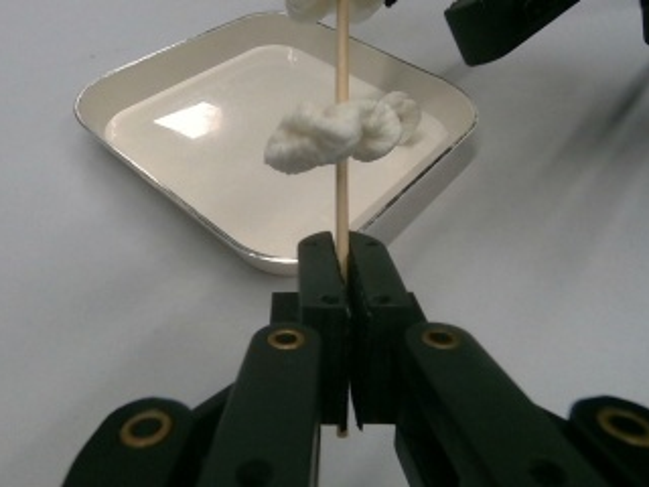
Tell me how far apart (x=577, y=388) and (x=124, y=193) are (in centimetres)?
18.6

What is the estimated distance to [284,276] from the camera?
166 mm

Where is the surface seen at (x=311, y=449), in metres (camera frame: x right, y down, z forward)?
(-0.002, 0.024, 0.050)

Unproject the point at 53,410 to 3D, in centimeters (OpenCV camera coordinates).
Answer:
(-8.2, 5.0, 12.6)

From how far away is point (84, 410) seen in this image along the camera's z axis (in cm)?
12.7

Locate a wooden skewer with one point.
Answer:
[343,70]

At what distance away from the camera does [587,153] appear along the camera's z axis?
23.6 centimetres

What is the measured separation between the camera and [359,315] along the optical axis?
0.081 m

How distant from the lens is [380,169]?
0.209 m

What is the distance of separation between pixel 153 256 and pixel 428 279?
107 millimetres

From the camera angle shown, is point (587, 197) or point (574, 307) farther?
point (587, 197)

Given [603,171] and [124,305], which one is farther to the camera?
[603,171]

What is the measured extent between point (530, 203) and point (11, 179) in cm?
23.2

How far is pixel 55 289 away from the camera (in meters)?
0.152

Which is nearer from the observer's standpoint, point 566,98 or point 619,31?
point 566,98

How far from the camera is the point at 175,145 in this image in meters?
0.205

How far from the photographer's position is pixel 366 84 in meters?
0.253

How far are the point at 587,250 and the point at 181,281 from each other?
6.55 inches
